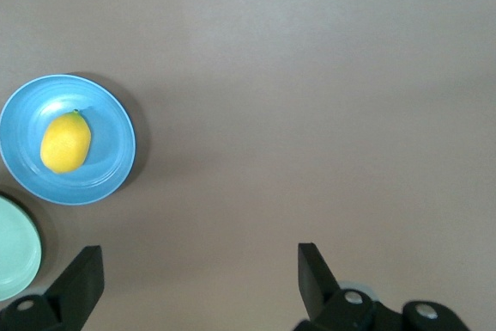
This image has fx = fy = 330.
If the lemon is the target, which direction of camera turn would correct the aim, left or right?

left

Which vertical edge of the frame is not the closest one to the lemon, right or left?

right

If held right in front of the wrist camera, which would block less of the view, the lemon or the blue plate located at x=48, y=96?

the lemon

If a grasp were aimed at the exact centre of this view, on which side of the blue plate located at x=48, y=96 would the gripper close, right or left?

right

